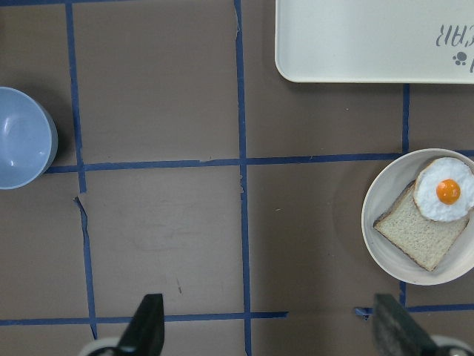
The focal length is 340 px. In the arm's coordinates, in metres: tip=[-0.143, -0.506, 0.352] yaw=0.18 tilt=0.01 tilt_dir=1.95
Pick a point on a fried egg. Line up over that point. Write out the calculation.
Fried egg: pixel (443, 194)
Where the gripper would land: (248, 195)
Error right in the image ≈ 0.274 m
Error up in the image ≈ 0.004 m
Image right, in the arm's axes = (cos(yaw), sin(yaw)) = (cos(0.18), sin(0.18)) = (0.984, 0.179)
Image up, in the arm's axes = (-sin(yaw), cos(yaw)) = (-0.179, 0.984)
Move = error right × image right + error up × image up = 0.274 × (0.984, 0.179) + 0.004 × (-0.179, 0.984) = (0.269, 0.053) m
Goal = tip + move = (-0.143, -0.506) + (0.269, 0.053) = (0.126, -0.453) m
Distance to move = √(0.269² + 0.053²) = 0.274 m
Already lined up (within 0.02 m)? 0.274 ≥ 0.02, so no
